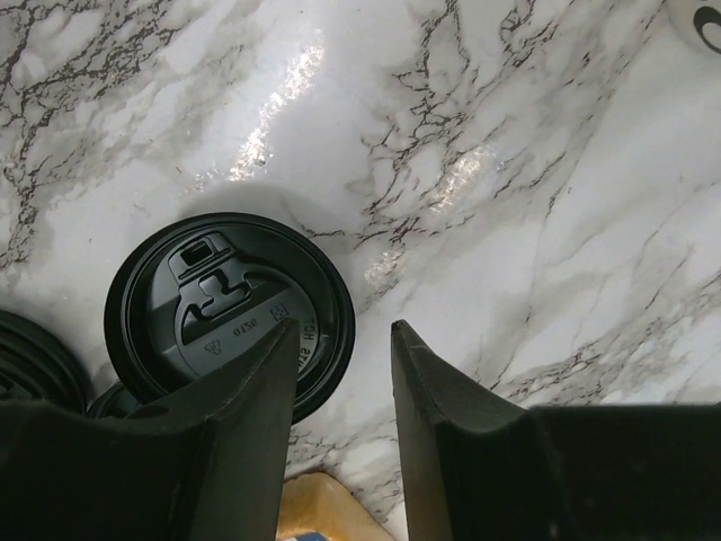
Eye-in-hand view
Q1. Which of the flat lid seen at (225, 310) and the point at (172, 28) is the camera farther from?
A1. the flat lid seen at (225, 310)

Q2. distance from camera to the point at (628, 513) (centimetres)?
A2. 2.9 cm

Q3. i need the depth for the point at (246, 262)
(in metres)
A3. 0.174 m

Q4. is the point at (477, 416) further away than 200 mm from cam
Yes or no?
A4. no

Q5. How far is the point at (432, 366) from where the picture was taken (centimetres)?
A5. 10.1 cm

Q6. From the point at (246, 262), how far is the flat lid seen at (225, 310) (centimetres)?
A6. 2.2 cm

